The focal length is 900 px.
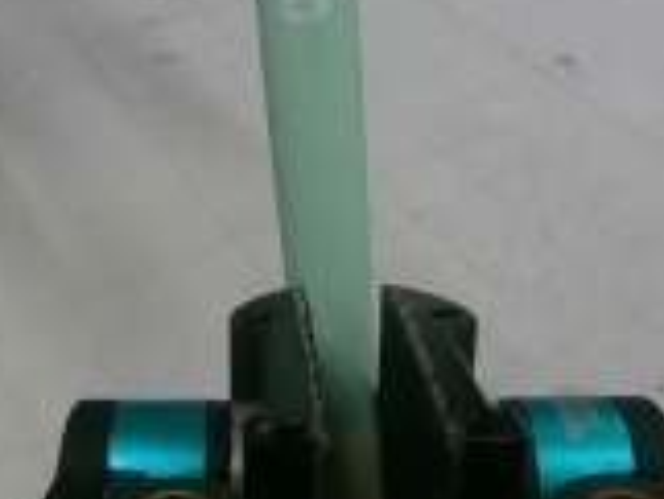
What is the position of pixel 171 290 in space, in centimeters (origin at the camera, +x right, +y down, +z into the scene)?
(-4.3, 1.1, 23.3)

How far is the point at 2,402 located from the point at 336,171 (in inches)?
5.24

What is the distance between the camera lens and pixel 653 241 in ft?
0.815

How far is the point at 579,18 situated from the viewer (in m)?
0.337

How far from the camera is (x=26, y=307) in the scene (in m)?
0.229

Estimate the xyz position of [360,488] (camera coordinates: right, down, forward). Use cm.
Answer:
(0.3, 2.6, 9.6)

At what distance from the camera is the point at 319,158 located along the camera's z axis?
108 millimetres

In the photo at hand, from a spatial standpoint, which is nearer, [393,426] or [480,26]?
[393,426]

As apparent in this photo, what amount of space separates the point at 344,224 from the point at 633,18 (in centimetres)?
26.8

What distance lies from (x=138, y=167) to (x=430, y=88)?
0.327 feet

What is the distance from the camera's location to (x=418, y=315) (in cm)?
9.6

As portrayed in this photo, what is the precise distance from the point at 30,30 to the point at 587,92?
0.658 ft

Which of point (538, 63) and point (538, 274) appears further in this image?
point (538, 63)

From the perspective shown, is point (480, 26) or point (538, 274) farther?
point (480, 26)

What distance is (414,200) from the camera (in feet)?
0.857

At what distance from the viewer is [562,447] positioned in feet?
0.269

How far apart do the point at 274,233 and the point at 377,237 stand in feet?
0.093

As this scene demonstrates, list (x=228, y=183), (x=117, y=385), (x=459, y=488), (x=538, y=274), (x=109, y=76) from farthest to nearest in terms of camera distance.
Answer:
1. (x=109, y=76)
2. (x=228, y=183)
3. (x=538, y=274)
4. (x=117, y=385)
5. (x=459, y=488)

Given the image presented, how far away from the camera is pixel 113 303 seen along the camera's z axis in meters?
0.230

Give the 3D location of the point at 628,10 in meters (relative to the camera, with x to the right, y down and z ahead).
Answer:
(0.105, -0.085, 0.342)

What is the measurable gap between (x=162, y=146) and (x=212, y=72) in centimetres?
4.5

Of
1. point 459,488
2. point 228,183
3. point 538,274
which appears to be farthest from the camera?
point 228,183

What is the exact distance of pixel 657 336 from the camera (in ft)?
0.729
